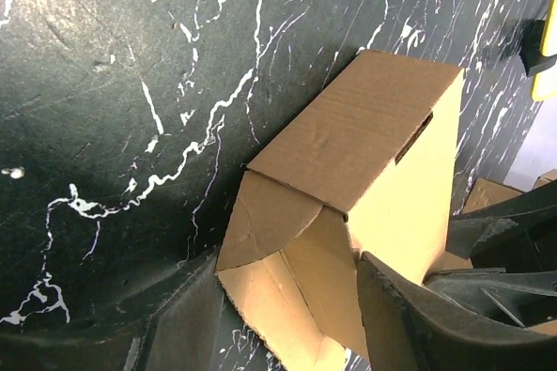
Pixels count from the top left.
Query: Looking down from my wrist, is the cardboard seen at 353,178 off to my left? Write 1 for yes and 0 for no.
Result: 0
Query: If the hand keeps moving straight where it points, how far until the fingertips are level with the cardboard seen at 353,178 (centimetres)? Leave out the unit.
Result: 1.3
